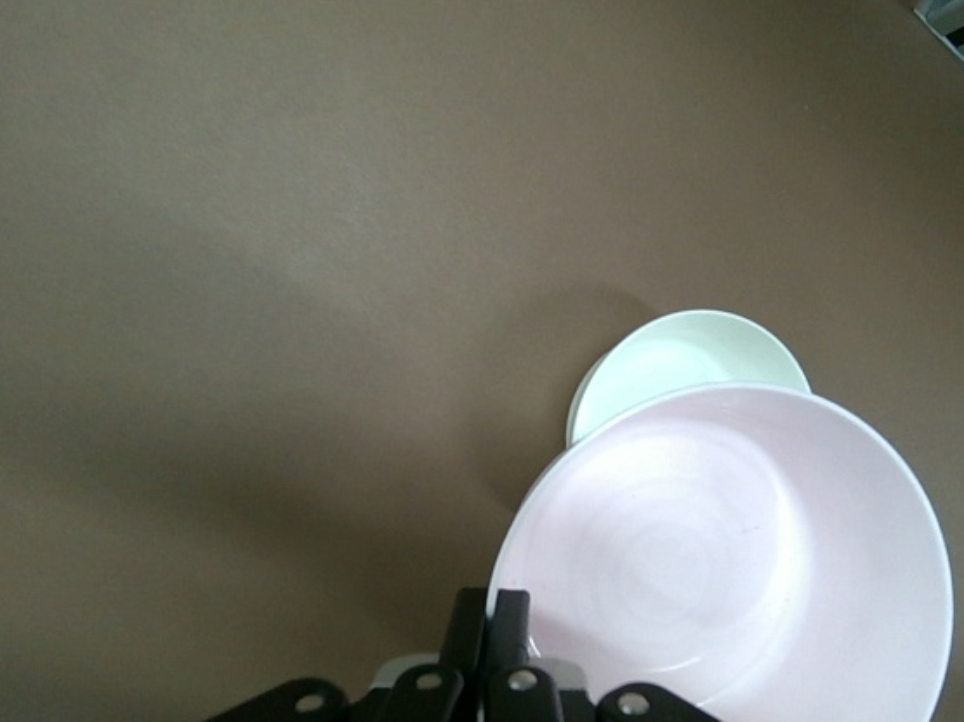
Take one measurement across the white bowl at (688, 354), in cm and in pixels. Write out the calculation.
True size ≈ 10.2 cm
Edges: (577, 389), (783, 344)
Size in the image = √((783 - 577)² + (389 - 344)²) = 211 px
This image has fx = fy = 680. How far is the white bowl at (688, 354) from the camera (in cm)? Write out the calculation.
Distance = focal length · true size / size in the image = 680 · 10.2 / 211 = 32.9 cm
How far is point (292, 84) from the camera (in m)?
0.281
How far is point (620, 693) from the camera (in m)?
0.111
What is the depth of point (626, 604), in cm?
19.7
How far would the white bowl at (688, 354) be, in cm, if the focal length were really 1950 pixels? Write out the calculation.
Distance = focal length · true size / size in the image = 1950 · 10.2 / 211 = 94.3 cm
